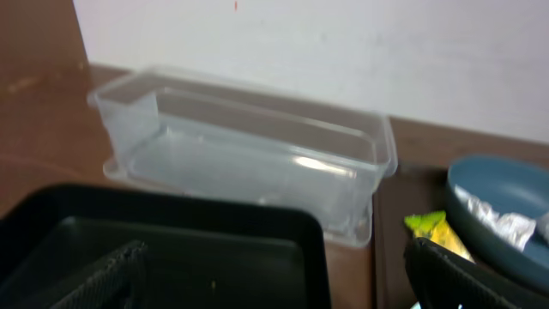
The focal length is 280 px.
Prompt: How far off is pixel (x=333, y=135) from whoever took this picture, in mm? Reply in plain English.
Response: It's about 368mm away.

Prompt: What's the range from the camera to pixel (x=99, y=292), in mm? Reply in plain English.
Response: It's 69mm away.

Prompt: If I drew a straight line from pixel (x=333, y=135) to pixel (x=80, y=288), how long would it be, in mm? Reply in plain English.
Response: Just about 332mm.

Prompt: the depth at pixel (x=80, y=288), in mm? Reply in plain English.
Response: That's 63mm.

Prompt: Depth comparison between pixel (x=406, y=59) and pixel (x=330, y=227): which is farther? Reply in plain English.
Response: Pixel (x=406, y=59) is deeper.

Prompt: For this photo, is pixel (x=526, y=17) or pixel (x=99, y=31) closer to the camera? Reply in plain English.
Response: That would be pixel (x=526, y=17).

